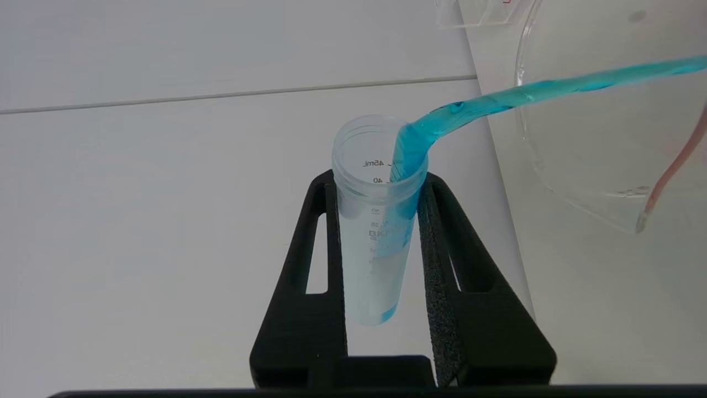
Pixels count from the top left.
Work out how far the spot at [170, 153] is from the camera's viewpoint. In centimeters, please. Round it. About 38 centimeters.
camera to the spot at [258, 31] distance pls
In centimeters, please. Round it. The spot at [258, 31] sits about 43 centimeters away.
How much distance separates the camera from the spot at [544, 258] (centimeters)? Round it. The spot at [544, 258] sits about 33 centimeters away.
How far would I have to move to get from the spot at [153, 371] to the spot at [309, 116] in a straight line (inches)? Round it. roughly 12 inches
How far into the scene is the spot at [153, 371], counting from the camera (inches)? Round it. About 13 inches.
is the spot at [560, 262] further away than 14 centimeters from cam Yes.
